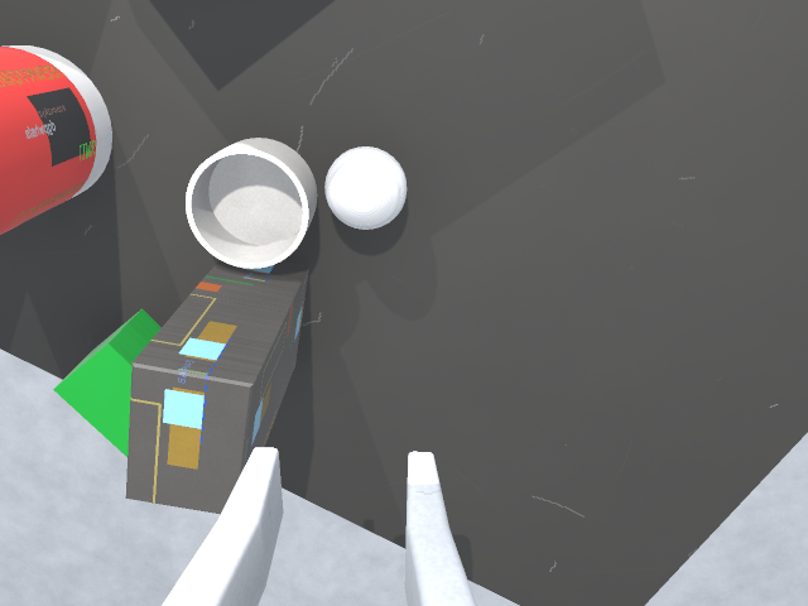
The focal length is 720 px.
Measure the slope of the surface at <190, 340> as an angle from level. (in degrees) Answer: 90
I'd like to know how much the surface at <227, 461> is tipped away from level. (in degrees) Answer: 0
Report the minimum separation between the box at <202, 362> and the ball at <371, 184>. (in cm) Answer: 3
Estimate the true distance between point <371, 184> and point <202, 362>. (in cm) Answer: 9
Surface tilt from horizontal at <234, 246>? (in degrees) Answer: 89
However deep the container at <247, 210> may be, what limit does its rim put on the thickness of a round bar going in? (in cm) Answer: 4
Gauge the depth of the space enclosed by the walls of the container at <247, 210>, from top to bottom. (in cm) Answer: 2
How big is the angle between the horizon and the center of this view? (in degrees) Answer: 68
